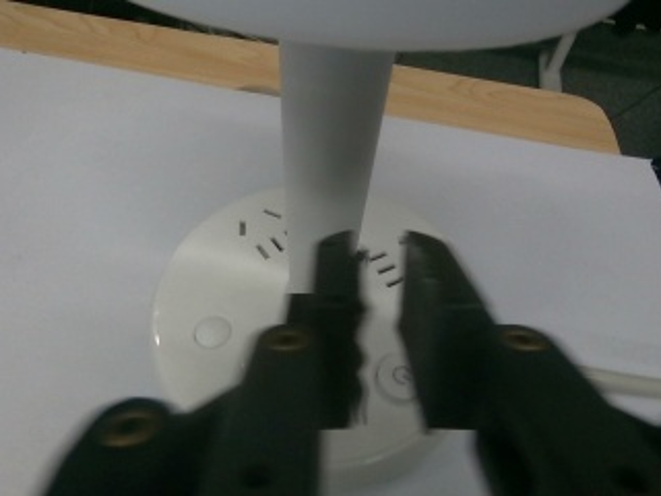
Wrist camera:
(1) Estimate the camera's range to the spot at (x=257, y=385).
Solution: ~64mm
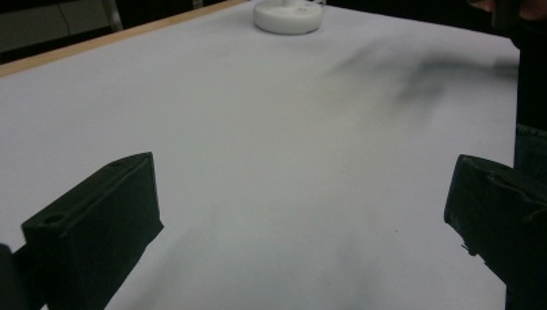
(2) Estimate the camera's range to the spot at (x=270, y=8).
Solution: ~473mm
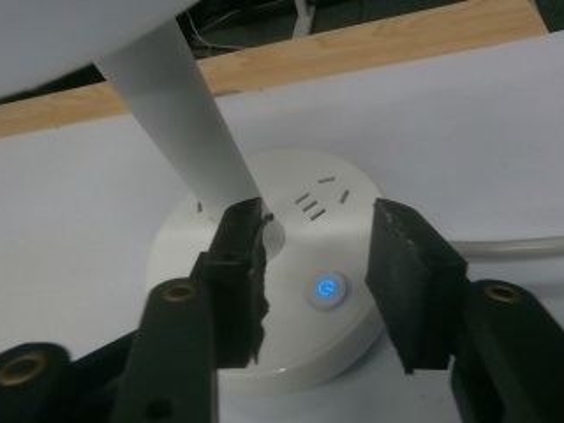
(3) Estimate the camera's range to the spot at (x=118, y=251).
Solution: ~234mm
